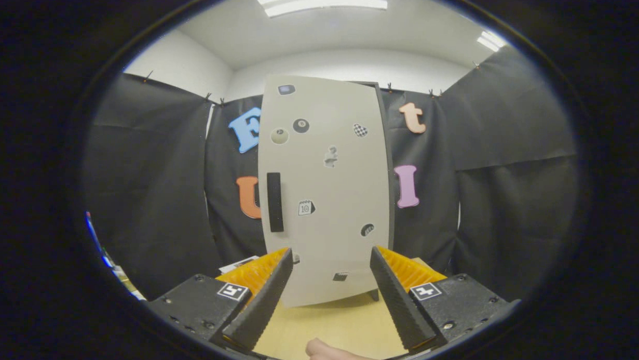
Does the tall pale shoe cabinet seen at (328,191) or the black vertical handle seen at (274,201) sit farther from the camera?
The tall pale shoe cabinet.
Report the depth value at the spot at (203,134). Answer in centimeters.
Roughly 102.3 centimeters.
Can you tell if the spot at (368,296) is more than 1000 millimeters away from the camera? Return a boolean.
False
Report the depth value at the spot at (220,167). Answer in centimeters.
Roughly 107.3 centimeters.
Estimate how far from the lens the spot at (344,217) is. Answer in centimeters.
Roughly 40.3 centimeters.
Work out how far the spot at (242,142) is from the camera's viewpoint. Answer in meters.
Roughly 1.072 meters.
